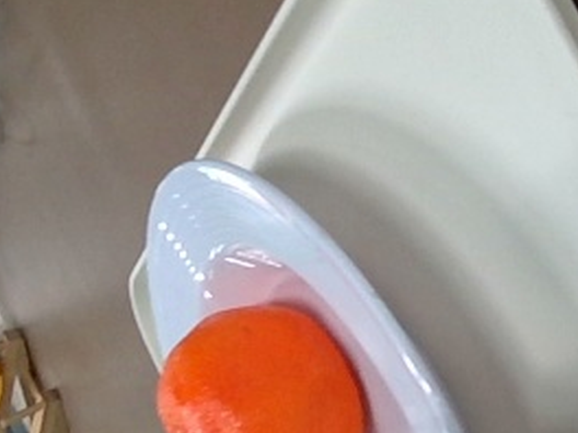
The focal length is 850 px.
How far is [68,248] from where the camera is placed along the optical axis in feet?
2.15

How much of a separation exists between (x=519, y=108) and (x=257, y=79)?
0.11m

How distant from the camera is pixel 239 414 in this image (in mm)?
282

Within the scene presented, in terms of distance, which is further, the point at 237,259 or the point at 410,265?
the point at 237,259

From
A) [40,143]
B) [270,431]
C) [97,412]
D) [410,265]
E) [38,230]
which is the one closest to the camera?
[410,265]

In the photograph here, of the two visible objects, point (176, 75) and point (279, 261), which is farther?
point (176, 75)

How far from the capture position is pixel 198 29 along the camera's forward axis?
329mm

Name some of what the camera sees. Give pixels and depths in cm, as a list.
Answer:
- plate (222, 232): 32.0 cm

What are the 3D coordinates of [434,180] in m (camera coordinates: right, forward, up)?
(0.039, 0.223, 0.010)

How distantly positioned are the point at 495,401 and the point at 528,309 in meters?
0.04

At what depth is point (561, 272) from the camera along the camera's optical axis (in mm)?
191

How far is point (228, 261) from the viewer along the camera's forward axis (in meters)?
0.32

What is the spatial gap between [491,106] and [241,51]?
0.429ft

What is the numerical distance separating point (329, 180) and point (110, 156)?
23.6 cm

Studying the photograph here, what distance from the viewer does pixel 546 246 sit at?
0.19m

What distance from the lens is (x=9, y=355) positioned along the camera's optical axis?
1.02 m

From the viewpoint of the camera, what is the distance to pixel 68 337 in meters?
0.78

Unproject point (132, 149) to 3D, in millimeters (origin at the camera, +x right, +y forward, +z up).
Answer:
(-76, 446, 33)
